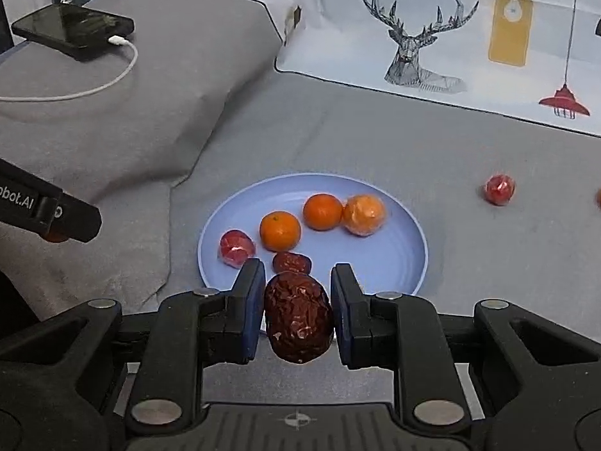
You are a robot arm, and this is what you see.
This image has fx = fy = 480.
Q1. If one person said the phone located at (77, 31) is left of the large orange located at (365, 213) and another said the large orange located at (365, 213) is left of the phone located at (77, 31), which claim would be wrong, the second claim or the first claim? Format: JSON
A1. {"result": "the second claim"}

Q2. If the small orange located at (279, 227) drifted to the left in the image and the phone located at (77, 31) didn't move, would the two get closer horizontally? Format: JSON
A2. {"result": "yes"}

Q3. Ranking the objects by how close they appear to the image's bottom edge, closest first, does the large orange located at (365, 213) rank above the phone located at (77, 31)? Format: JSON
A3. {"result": "yes"}

